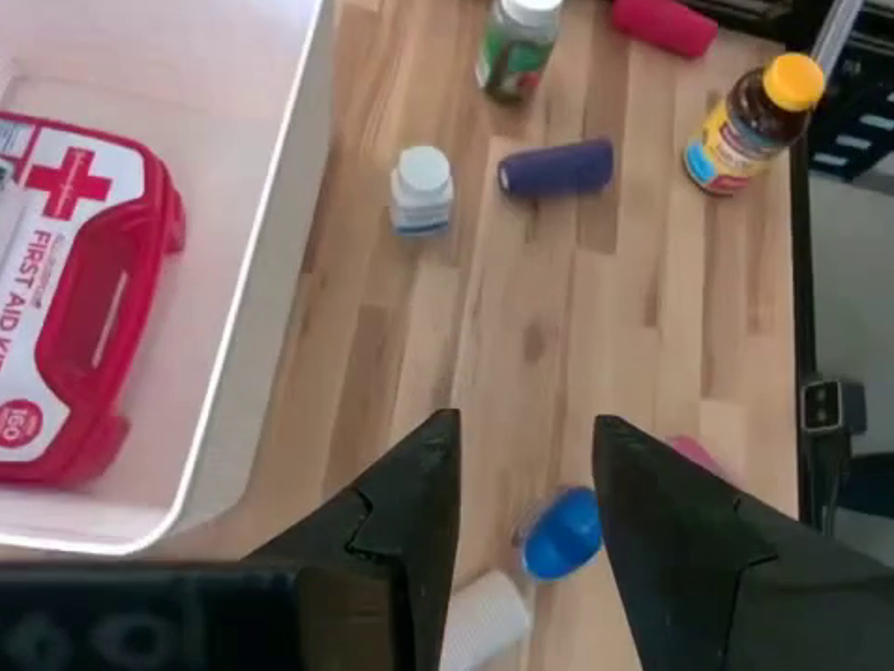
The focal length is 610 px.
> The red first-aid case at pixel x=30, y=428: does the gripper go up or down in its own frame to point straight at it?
Shift down.
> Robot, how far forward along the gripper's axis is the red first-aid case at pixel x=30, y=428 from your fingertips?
Something like 22.6 cm.
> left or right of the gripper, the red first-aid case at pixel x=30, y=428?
That's left.
